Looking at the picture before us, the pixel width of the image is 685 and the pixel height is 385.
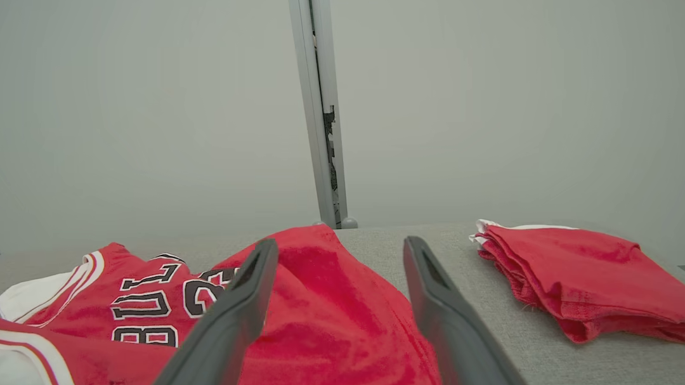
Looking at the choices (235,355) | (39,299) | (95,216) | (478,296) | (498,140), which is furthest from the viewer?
(95,216)

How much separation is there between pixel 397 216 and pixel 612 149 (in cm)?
47.0

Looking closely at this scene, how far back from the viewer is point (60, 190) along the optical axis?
74.9 centimetres

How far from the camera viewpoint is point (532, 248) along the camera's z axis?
288 millimetres

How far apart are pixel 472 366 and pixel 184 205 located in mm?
805

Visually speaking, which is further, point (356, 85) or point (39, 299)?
point (356, 85)

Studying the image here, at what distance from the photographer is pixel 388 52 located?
625mm

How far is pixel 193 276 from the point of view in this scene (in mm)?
287

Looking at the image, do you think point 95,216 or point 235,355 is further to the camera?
point 95,216

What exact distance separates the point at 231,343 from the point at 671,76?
89.3 centimetres

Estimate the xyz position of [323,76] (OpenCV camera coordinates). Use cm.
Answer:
(-3.9, -23.2, 64.8)

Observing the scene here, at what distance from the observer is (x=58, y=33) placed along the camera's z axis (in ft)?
2.038

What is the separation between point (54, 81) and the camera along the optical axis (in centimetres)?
65.6

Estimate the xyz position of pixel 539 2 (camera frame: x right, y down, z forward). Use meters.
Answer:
(0.352, -0.339, 0.579)

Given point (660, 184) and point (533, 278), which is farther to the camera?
point (660, 184)

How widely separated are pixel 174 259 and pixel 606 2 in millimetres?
805

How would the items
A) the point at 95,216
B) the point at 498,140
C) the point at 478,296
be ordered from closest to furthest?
the point at 478,296
the point at 498,140
the point at 95,216

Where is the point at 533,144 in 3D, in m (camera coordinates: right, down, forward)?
(0.401, -0.101, 0.670)

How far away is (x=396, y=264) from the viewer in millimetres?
343

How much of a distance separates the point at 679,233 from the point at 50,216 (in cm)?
157.4

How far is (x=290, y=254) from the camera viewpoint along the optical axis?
1.026 ft

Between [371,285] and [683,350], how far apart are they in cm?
24.1

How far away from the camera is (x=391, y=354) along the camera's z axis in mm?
214
